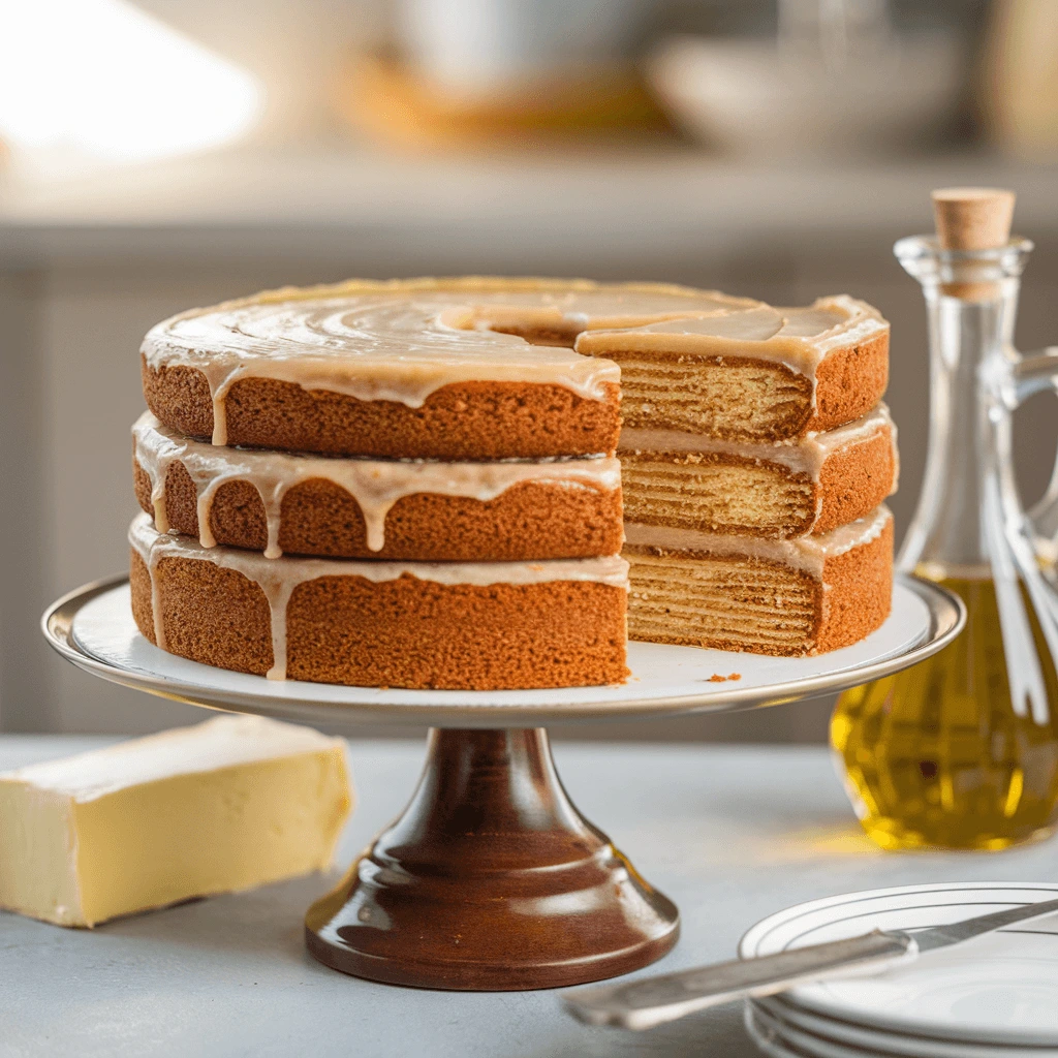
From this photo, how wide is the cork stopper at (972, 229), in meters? 0.024 m
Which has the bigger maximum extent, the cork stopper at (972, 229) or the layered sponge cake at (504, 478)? The layered sponge cake
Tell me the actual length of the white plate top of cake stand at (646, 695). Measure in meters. 0.262 m
